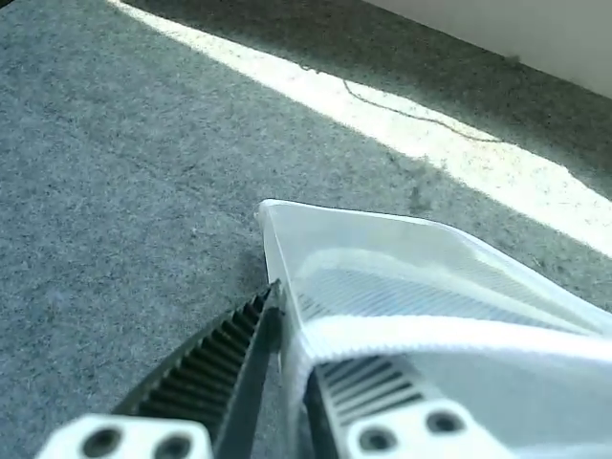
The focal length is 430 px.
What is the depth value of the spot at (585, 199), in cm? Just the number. 35.5
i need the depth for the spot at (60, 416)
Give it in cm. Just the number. 25.0
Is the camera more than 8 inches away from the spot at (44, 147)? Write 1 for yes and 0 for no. 1
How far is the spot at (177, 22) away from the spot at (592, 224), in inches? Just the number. 16.4
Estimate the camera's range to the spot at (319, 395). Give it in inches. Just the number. 3.4
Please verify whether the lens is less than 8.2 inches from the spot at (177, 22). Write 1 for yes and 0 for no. 0
